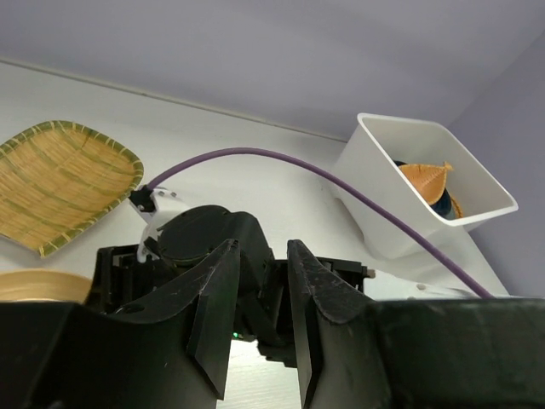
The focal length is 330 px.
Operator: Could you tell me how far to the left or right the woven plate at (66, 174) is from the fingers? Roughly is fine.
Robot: 29 cm left, roughly.
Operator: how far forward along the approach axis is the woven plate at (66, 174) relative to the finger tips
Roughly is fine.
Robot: 25 cm along the approach axis.
